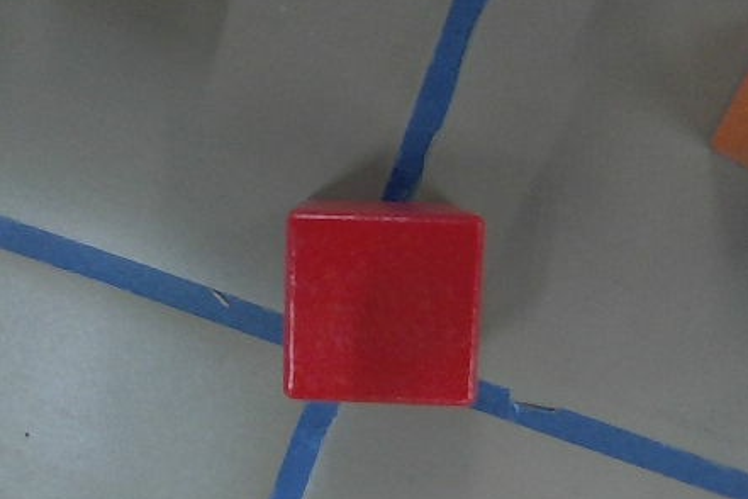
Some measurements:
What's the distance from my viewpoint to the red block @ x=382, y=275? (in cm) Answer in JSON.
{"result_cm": 20}

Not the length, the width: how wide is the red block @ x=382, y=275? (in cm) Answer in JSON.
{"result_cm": 5}

